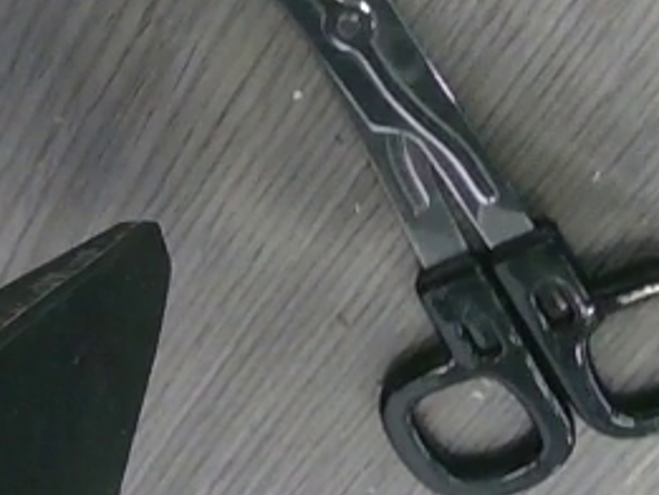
In this photo, of the spot at (84, 387) and the spot at (261, 218), the more distant one is the spot at (261, 218).
Measured from the camera, the closer of the spot at (458, 392) and the spot at (56, 291) is the spot at (56, 291).
The depth of the spot at (609, 281) is 163 mm.
Along the camera's viewing axis, the spot at (455, 296) is 163 mm out.
The depth of the spot at (344, 238) is 165 mm.
A string stretched from the spot at (609, 281) to the spot at (84, 387) would measure 85 mm.
